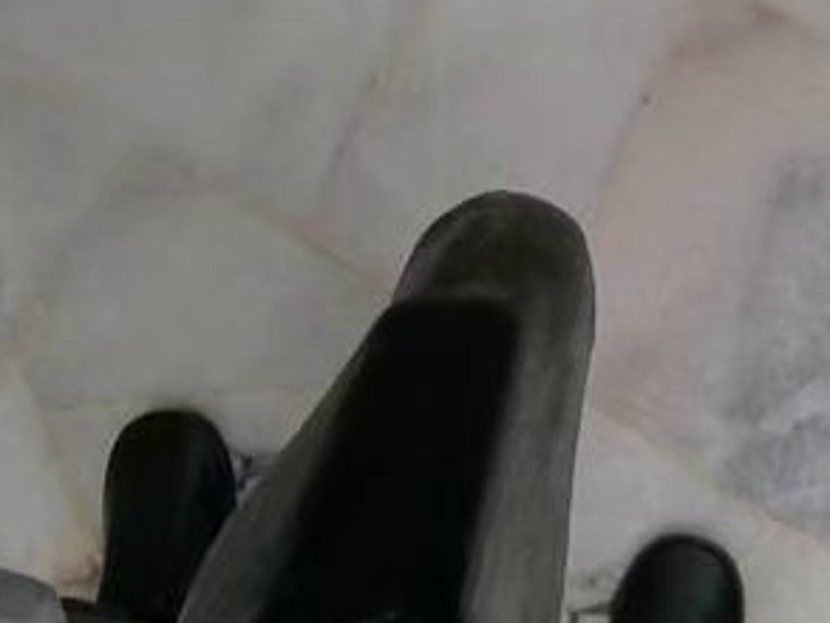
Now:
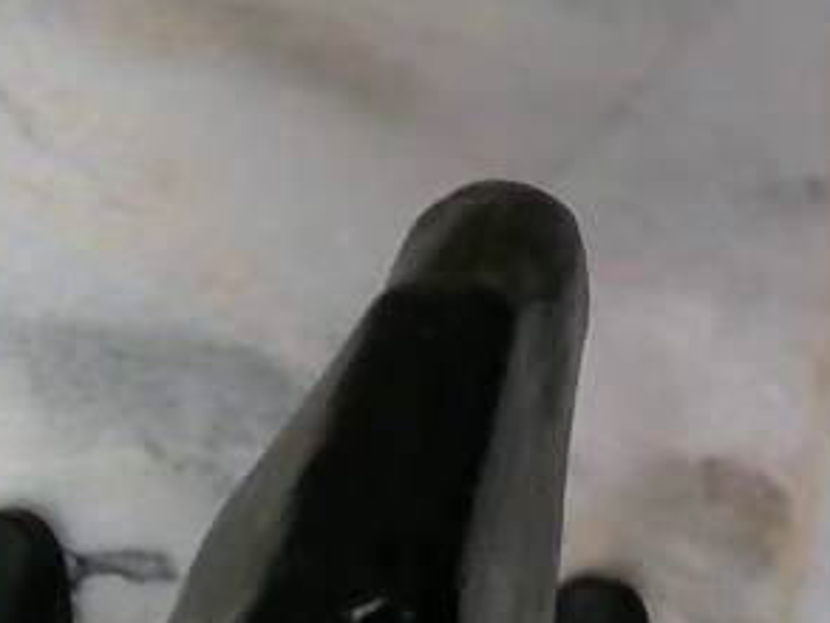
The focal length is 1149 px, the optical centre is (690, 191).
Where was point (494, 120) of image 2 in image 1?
[821, 94]
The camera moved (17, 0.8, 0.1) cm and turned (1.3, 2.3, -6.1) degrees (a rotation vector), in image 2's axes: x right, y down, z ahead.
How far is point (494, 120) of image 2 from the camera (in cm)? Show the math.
In image 1: (821, 94)
Lens distortion: small
With the camera's turn undone = (821, 94) rotated by (-1.3, -2.3, 6.1) degrees = (783, 132)
Shift in x = 783 − 494 = 289 px
Pixels from centre = 783 − 690 = 93 px
Depth = (focal length × move right − pixels from centre × move ahead) / shift = (1149 × 17 − 93 × 0.1) / 289 = (19533 − 9.3) / 289 = 19523.7 / 289 = 67.6 cm
